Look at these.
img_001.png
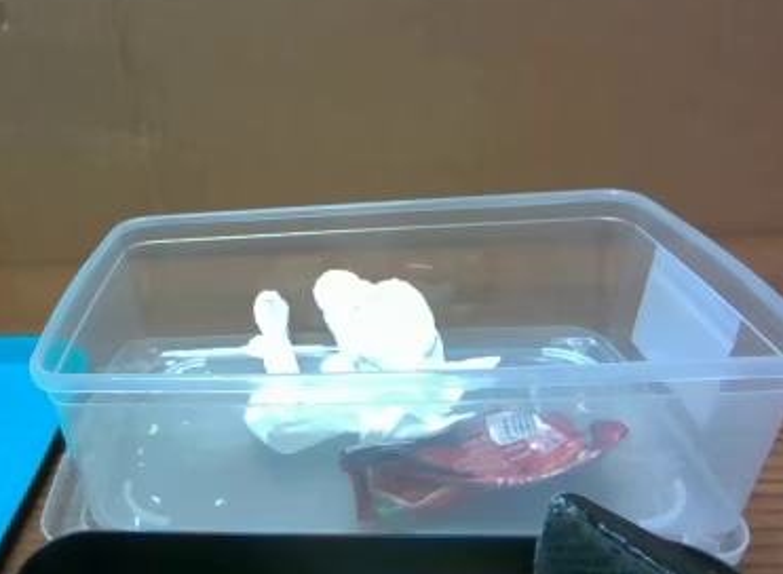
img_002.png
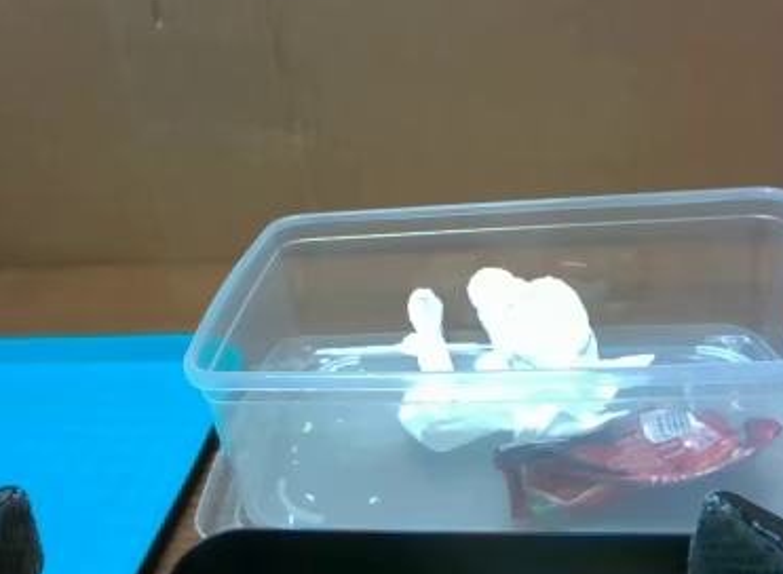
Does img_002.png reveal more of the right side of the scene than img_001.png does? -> no
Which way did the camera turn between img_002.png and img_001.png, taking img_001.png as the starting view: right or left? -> left
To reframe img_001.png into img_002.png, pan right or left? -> left
